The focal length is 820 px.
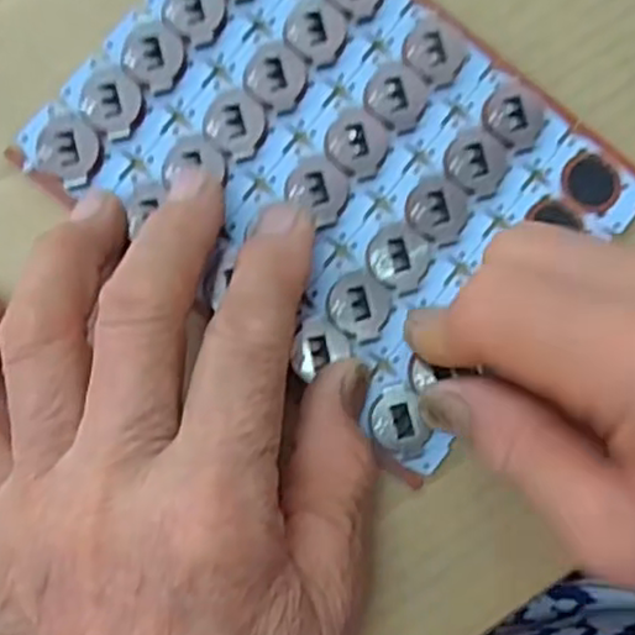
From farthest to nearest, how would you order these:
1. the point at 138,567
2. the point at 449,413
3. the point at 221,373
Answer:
the point at 449,413
the point at 221,373
the point at 138,567

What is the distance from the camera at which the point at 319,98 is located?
24.7 centimetres

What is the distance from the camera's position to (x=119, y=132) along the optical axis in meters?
0.242

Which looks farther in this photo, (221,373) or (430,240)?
(430,240)

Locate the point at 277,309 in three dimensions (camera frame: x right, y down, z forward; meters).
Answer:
(-0.009, -0.001, 0.203)

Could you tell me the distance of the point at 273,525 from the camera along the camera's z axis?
177 mm

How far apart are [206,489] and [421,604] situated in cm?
8.7

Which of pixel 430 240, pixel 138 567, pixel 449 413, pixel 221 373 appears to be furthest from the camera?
pixel 430 240

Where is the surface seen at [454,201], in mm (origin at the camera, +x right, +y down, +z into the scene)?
(40, -33, 238)

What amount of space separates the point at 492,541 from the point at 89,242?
0.137 meters

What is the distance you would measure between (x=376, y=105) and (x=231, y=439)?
11.4 centimetres

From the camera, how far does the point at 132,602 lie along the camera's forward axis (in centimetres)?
17.0

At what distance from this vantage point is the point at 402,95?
24.5 centimetres

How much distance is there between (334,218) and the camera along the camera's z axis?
237 mm

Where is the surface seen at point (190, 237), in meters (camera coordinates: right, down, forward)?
(-0.031, -0.019, 0.212)

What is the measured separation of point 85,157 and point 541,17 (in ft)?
0.463

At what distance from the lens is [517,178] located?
0.243m

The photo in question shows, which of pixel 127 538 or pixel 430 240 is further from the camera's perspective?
pixel 430 240

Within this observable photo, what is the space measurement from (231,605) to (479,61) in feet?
0.558

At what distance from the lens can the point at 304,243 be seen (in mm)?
225

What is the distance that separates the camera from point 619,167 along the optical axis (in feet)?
0.796

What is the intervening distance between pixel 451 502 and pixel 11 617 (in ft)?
0.385
